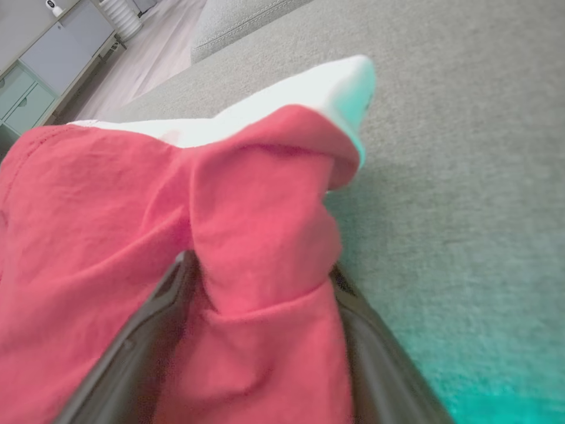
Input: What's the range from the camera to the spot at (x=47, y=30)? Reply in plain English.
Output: Relative to the camera, the spot at (x=47, y=30) sits at a depth of 194.1 centimeters.
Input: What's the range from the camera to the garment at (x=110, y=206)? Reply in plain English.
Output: Relative to the camera, the garment at (x=110, y=206) sits at a depth of 10.8 centimeters.
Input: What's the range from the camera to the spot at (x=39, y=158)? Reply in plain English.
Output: Relative to the camera, the spot at (x=39, y=158) sits at a depth of 11.3 centimeters.
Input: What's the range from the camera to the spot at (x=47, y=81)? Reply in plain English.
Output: Relative to the camera, the spot at (x=47, y=81) sits at a depth of 189.6 centimeters.
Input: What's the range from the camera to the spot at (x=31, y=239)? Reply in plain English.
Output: Relative to the camera, the spot at (x=31, y=239) sits at a depth of 9.8 centimeters.
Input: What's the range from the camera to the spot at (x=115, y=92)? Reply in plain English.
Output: Relative to the camera, the spot at (x=115, y=92) sits at a depth of 193.7 centimeters.
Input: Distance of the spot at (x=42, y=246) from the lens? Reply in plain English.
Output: The distance between the lens and the spot at (x=42, y=246) is 9.7 centimeters.
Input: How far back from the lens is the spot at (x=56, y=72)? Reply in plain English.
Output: The distance between the lens and the spot at (x=56, y=72) is 196.2 centimeters.
